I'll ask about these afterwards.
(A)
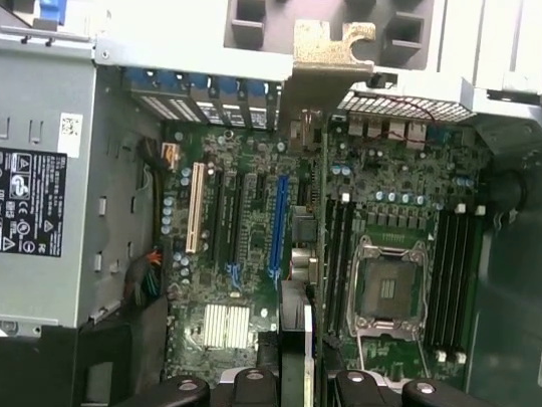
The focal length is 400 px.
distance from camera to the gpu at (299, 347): 12.6 centimeters
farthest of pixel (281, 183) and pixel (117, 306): pixel (281, 183)
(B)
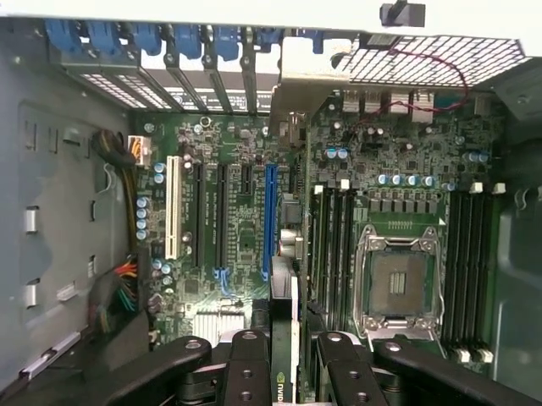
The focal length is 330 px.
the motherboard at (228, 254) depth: 29.2 centimeters
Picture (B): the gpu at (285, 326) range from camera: 12.4 centimeters
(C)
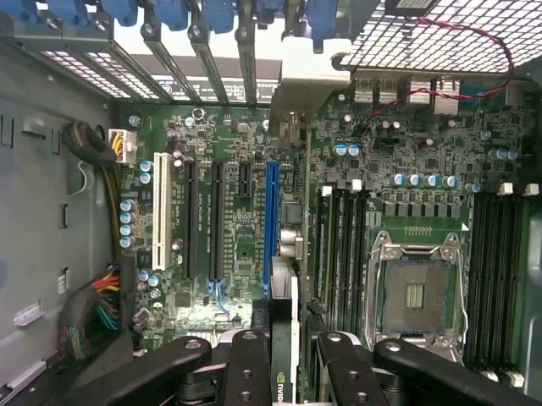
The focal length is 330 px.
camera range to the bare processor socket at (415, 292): 26.2 centimeters
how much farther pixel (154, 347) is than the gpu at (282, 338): 13.6 centimeters
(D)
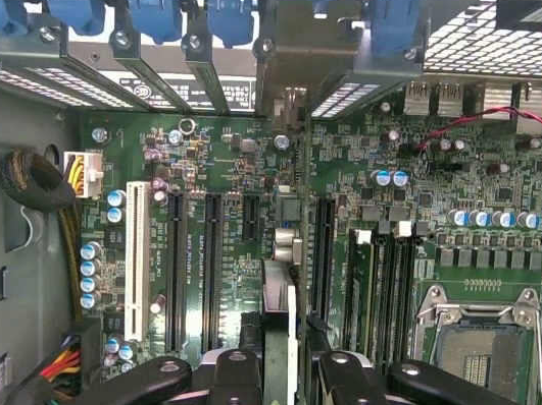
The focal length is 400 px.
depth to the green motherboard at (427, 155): 22.6 centimeters
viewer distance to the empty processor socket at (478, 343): 23.6 centimeters
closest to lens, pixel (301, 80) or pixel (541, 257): pixel (301, 80)
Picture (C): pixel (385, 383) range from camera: 9.4 centimeters
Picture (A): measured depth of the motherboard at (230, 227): 39.0 centimeters
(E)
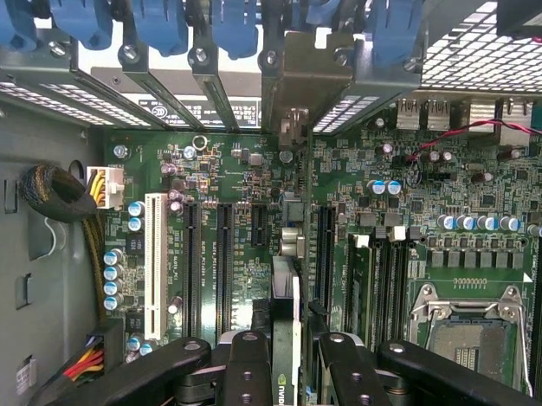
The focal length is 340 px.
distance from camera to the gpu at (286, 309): 12.8 centimeters
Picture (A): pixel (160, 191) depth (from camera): 38.4 centimeters
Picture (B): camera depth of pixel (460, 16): 13.9 centimeters
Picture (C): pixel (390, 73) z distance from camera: 22.4 centimeters
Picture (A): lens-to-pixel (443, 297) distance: 39.0 centimeters
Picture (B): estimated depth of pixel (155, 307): 28.7 centimeters
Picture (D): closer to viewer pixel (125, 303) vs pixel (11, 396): pixel (11, 396)
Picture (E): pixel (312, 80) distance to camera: 10.1 centimeters
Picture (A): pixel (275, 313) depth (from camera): 39.1 centimeters
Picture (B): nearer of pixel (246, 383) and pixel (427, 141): pixel (246, 383)
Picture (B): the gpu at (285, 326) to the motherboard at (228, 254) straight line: 17.3 centimeters
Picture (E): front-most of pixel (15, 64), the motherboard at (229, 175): pixel (15, 64)
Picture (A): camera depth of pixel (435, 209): 39.2 centimeters
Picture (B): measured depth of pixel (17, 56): 15.4 centimeters
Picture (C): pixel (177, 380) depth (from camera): 9.0 centimeters
